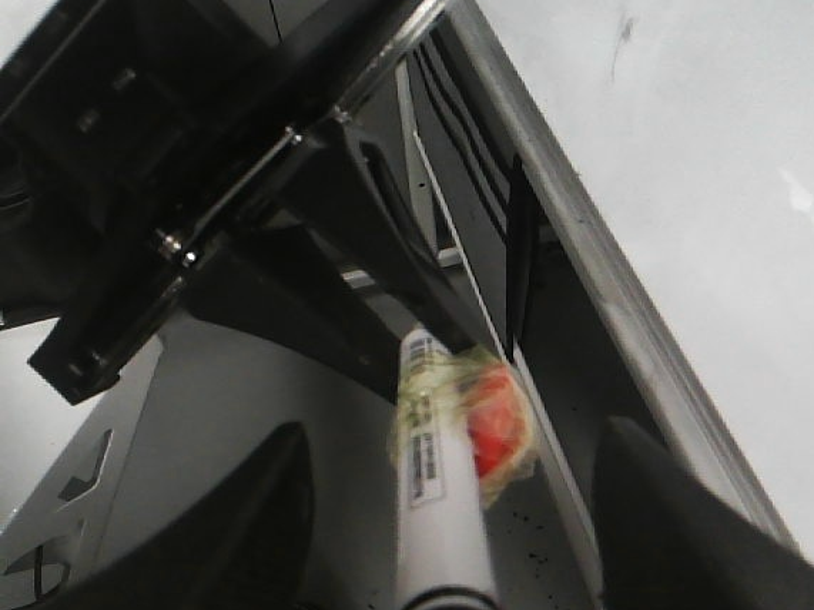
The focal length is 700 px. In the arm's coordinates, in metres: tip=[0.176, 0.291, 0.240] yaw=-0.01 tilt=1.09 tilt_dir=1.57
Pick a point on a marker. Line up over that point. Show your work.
Marker: at (441, 510)
Spot straight below the gripper: (465, 472)
Error right in the picture ≈ -0.004 m
Error up in the picture ≈ -0.008 m
Picture right, in the arm's axes = (cos(yaw), sin(yaw)) = (cos(-0.01), sin(-0.01)) = (1.000, -0.010)
Picture up, in the arm's axes = (-sin(yaw), cos(yaw)) = (0.010, 1.000)
Move = error right × picture right + error up × picture up = -0.004 × (1.000, -0.010) + (-0.008) × (0.010, 1.000) = (-0.004, -0.008) m
Goal = tip + move = (0.176, 0.291) + (-0.004, -0.008) = (0.172, 0.283) m
Length of the move = √((-0.004)² + (-0.008)²) = 0.009 m
Lined up to begin with (within 0.02 m)? 0.009 < 0.02, so yes
